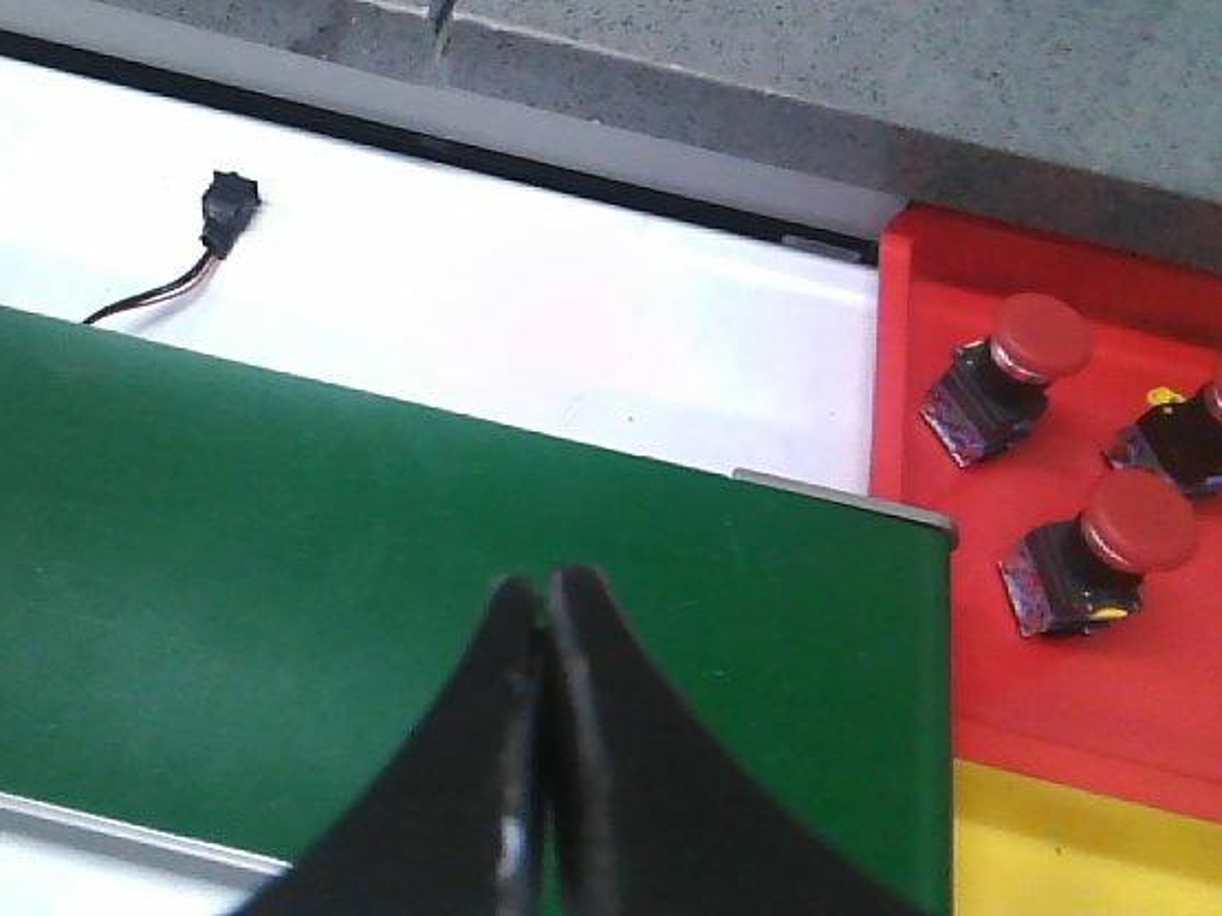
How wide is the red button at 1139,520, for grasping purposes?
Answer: 3.6 centimeters
